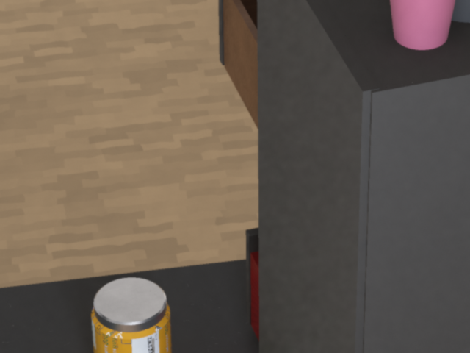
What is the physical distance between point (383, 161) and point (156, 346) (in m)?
0.59

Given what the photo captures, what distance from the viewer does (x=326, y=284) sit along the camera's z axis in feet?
6.76

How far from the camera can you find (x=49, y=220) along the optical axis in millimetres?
3783

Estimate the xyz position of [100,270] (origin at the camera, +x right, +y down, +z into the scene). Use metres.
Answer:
(-0.233, 0.162, 3.669)

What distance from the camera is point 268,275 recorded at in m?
2.29

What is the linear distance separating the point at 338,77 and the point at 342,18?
2.49 inches

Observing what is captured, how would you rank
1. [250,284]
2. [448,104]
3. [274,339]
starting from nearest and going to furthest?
[448,104] < [274,339] < [250,284]

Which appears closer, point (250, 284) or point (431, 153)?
point (431, 153)

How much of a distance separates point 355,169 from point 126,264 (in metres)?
1.82

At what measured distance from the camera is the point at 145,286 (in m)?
2.40

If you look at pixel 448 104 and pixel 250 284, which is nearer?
pixel 448 104

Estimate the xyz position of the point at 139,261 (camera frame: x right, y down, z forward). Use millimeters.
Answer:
(-165, 147, 3687)

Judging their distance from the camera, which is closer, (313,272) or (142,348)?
(313,272)

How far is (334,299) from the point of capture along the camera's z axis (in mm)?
2042

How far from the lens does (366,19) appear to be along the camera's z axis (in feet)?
6.29

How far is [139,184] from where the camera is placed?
386.4cm

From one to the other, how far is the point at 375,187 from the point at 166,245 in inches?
72.92

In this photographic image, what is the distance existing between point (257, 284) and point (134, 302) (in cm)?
15.6

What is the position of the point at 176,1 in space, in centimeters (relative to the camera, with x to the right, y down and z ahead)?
(-12.0, -35.8, 435.7)

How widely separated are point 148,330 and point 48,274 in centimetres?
131.2

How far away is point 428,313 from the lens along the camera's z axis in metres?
2.00

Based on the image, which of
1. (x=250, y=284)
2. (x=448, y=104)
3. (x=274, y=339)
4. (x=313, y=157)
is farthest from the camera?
(x=250, y=284)

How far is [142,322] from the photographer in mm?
2357
